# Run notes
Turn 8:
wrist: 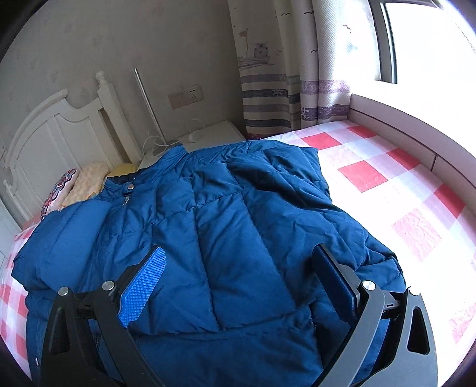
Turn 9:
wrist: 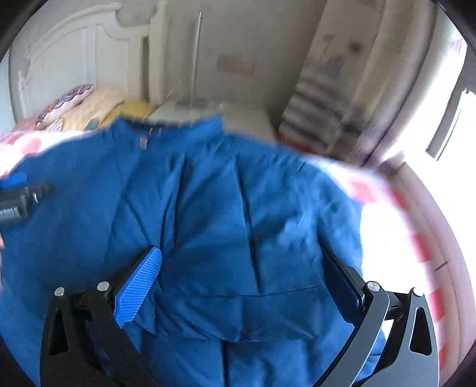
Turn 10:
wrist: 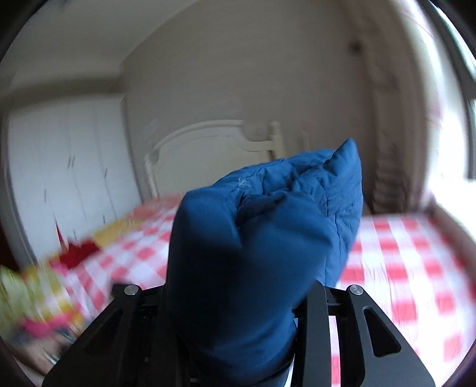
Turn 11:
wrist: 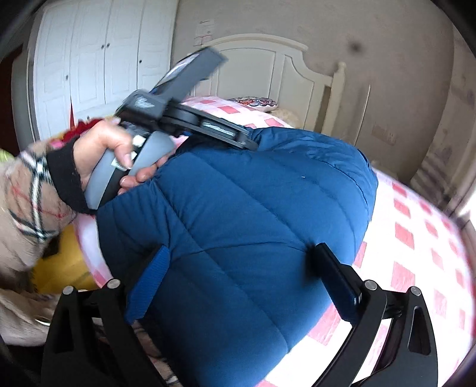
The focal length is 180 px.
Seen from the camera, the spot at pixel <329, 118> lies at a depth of 986mm.
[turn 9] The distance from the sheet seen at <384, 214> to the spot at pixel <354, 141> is 282mm.
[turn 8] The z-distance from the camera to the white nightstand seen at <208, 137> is 797mm.
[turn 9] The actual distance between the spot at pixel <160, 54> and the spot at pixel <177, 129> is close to 736mm.
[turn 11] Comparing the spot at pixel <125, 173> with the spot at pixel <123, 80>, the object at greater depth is the spot at pixel <123, 80>.
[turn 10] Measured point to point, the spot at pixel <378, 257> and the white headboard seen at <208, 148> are 1374mm apart.
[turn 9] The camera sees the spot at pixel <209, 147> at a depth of 215mm.
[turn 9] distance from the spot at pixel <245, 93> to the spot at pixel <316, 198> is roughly 812mm
